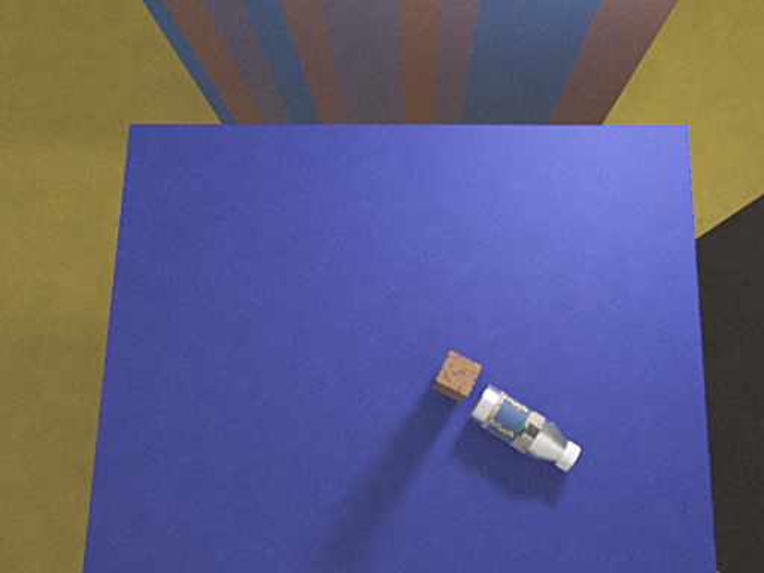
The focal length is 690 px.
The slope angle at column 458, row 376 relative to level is 0 degrees.
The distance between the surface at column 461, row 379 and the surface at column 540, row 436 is 0.136 m.
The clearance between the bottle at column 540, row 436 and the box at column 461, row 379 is 0.017 m.
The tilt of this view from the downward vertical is 12 degrees.
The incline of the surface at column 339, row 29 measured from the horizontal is 90 degrees.
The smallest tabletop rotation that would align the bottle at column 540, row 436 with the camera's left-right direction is 32 degrees.
